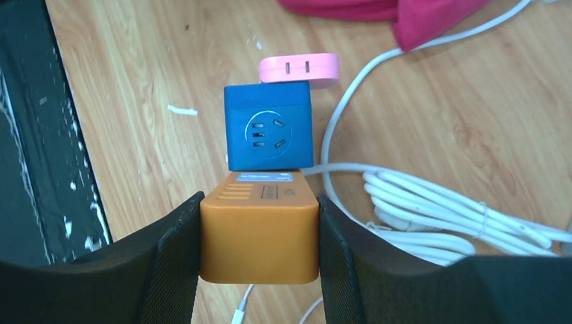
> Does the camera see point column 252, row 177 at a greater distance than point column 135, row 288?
Yes.
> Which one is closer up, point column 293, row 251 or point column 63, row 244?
Point column 293, row 251.
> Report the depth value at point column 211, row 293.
~30.2 centimetres.
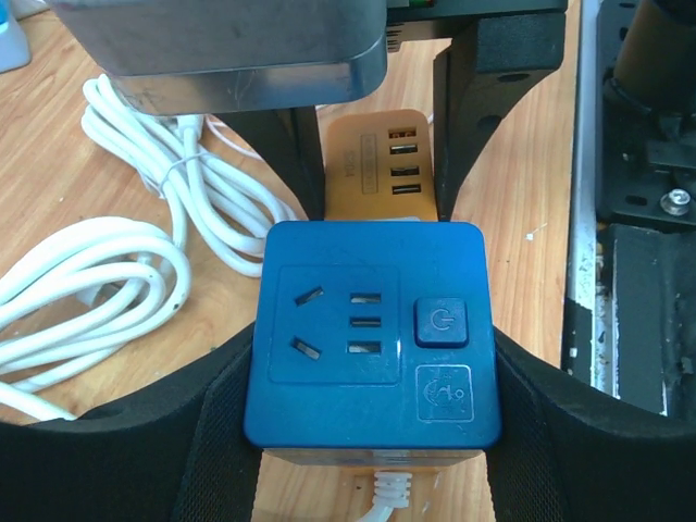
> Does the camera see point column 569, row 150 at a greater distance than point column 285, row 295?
Yes.
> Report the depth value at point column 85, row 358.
~22.3 centimetres.
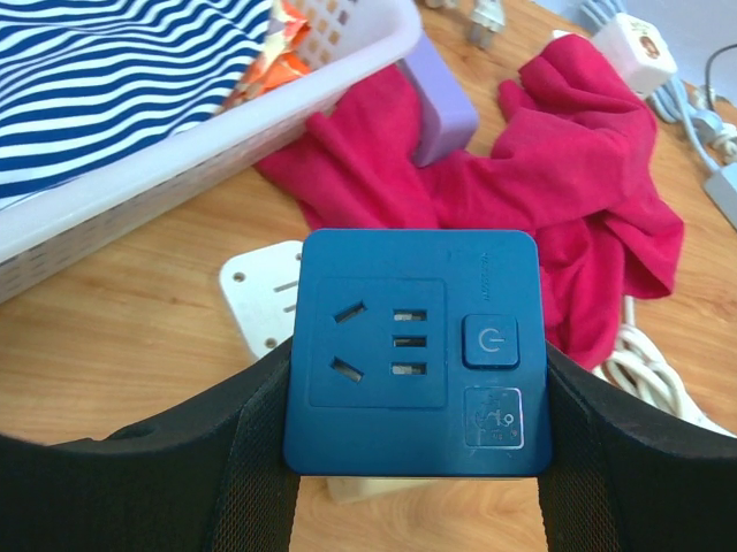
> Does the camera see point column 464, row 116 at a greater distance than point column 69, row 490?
Yes.
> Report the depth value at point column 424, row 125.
~33.0 centimetres.
